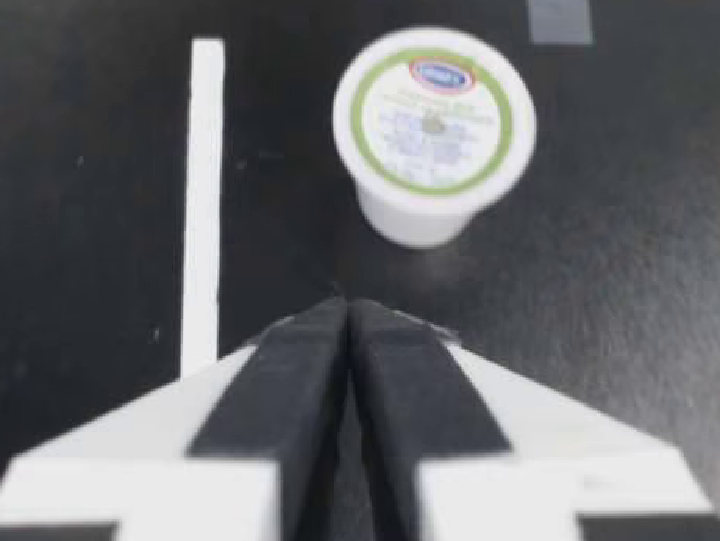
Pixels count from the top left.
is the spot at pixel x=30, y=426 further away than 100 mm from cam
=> Yes.
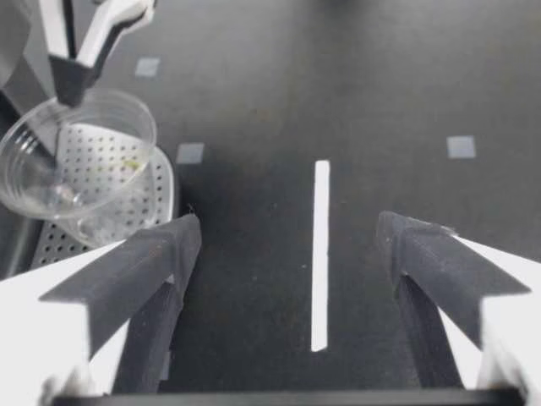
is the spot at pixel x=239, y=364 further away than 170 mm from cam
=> Yes.
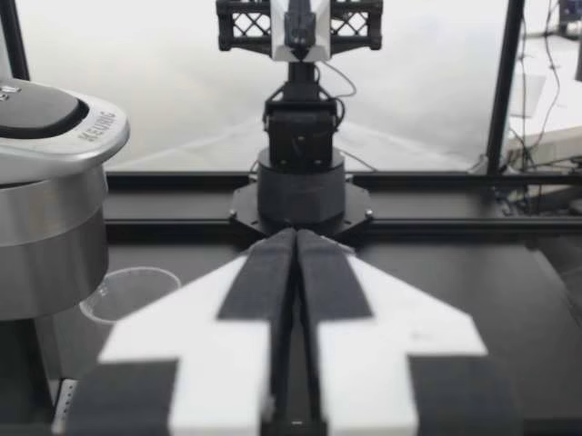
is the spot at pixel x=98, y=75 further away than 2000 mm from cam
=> No.
